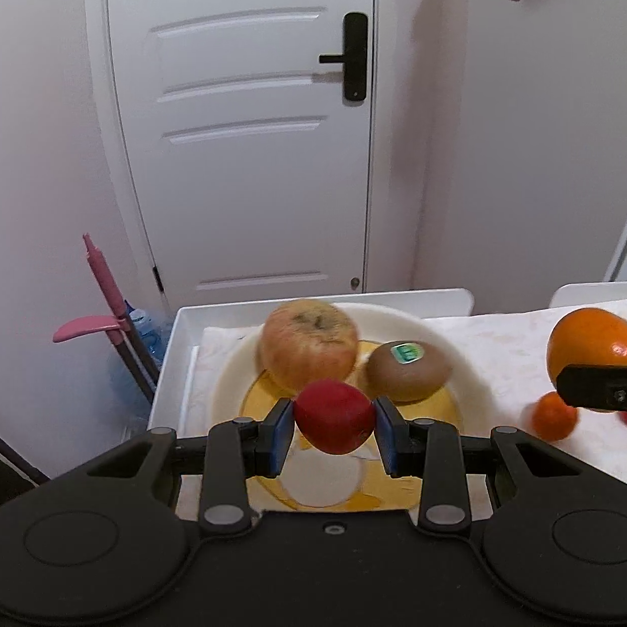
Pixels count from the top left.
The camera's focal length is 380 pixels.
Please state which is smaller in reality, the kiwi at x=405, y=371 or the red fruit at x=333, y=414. The red fruit.
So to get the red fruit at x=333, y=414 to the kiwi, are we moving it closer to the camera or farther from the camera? Farther.
